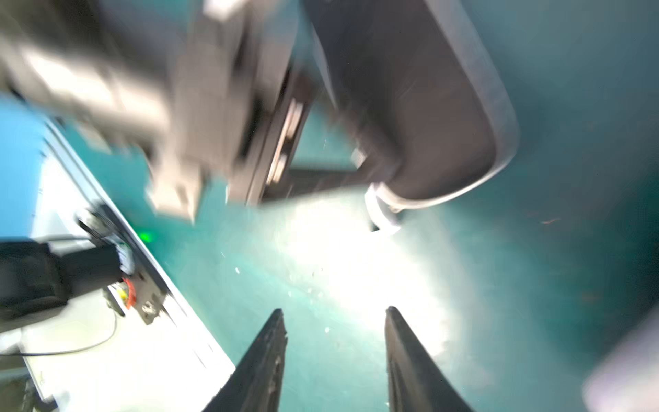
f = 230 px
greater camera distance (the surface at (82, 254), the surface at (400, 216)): The surface at (82, 254).
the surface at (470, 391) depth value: 6.7 inches.
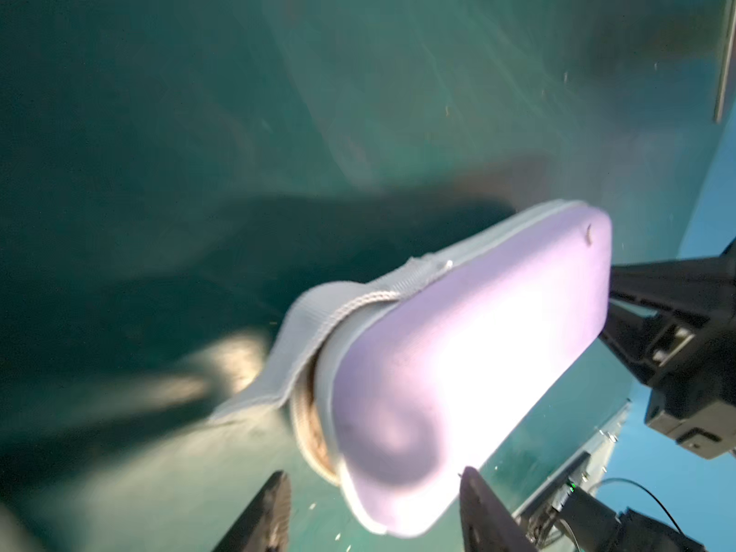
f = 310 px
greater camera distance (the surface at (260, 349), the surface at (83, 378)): The surface at (260, 349).
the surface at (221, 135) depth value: 3.4 inches.
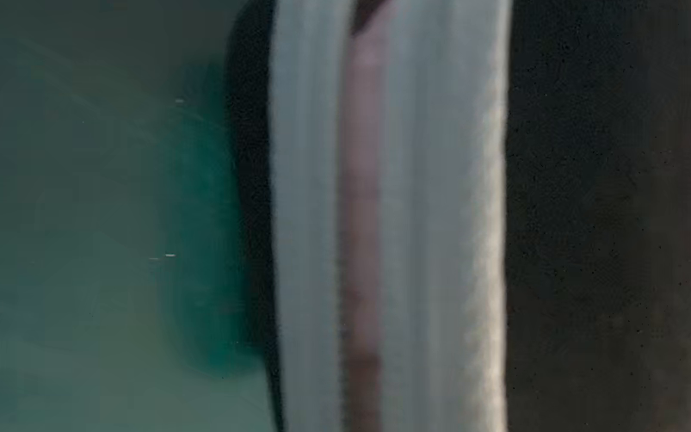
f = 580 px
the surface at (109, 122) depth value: 10.4 inches.
